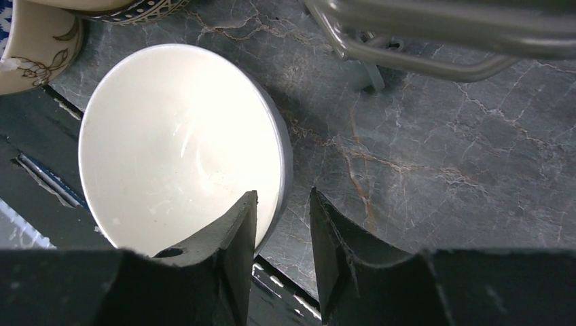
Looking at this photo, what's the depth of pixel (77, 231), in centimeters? Approx. 24.8 cm
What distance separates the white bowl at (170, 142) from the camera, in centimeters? Approx. 18.3 cm
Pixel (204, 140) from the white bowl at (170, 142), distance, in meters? Approx. 0.021 m
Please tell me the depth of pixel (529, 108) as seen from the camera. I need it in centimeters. Approx. 15.7 cm
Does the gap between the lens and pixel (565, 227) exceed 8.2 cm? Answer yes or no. Yes
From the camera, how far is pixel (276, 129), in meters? Approx. 0.128 m
